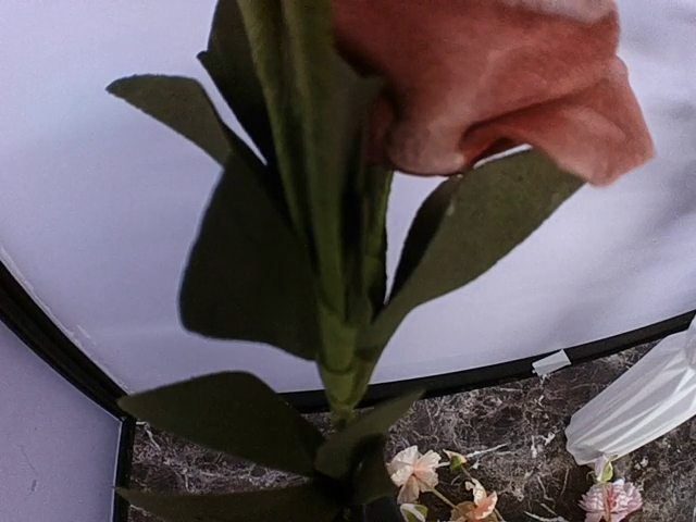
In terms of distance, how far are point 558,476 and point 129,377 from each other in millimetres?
535

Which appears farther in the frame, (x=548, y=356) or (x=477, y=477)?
(x=548, y=356)

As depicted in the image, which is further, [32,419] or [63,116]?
[32,419]

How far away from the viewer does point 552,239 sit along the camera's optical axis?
282mm

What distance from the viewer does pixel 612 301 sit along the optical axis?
377 millimetres

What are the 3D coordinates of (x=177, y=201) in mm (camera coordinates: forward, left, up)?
(225, 105, 39)

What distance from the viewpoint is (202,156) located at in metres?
0.203

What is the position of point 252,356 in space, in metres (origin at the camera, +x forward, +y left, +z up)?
(0.371, 0.089, -0.097)

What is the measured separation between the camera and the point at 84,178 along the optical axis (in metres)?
0.201

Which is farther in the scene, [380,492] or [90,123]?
[90,123]

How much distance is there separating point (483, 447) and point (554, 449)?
0.095m

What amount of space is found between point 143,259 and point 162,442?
267 mm

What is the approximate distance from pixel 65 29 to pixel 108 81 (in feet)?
0.132

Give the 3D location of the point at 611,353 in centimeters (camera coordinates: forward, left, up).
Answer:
(44.1, -40.6, -13.7)

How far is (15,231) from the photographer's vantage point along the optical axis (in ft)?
0.725

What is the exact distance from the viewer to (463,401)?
420 mm

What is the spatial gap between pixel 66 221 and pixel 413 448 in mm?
379

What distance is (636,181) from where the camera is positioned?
23.7 cm

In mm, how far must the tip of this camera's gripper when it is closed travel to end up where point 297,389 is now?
360

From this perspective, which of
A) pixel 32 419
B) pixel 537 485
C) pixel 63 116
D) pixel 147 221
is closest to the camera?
pixel 63 116

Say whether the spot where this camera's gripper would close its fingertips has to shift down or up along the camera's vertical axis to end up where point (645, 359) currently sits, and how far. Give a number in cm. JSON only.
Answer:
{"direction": "down", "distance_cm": 3.8}

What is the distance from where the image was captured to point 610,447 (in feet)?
0.953

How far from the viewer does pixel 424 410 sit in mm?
416

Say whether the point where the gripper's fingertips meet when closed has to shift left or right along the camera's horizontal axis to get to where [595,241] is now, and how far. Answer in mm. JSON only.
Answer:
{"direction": "right", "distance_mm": 235}

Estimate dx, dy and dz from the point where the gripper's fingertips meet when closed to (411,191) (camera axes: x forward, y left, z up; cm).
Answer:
(14.2, -4.4, 9.9)

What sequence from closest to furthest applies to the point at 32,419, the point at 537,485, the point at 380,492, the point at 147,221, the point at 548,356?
1. the point at 380,492
2. the point at 147,221
3. the point at 32,419
4. the point at 537,485
5. the point at 548,356

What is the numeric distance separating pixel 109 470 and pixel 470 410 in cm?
47.7
